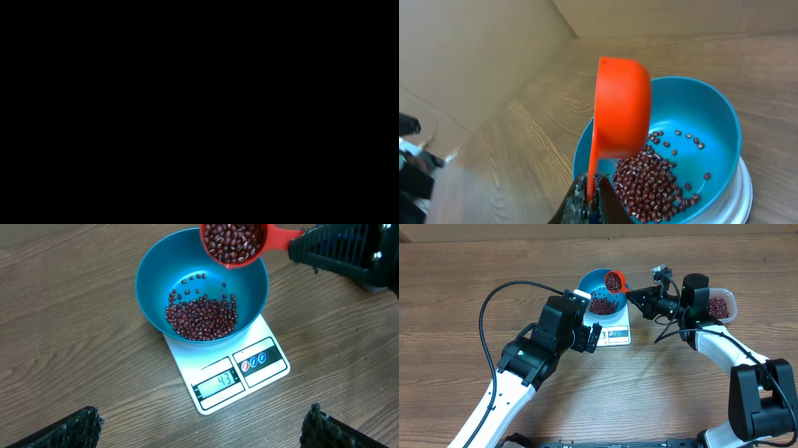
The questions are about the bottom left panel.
Determine the lateral and vertical displacement of the end effector required to align it with the blue bowl located at (151, 283) in the tool frame. Reply in plain English.
Answer:
Move 7.5 cm left and 1.5 cm up to align with the blue bowl located at (151, 283).
How far does the hand need to go straight ahead to be even with the blue bowl located at (151, 283)? Reply in plain English.
Answer:
About 23.7 cm, forward only.
I need the offset from my fingertips to the orange scoop located at (233, 242) along my own left/right, up/down and forward/back axes. Reply in plain English.
Answer:
2.7 cm right, 6.9 cm up and 14.0 cm forward, gripper frame.
If we only count the gripper's forward direction, how far is the white scale located at (187, 356) from the fingertips? Reply in plain English.
Answer:
Roughly 21.0 cm ahead of the tips.
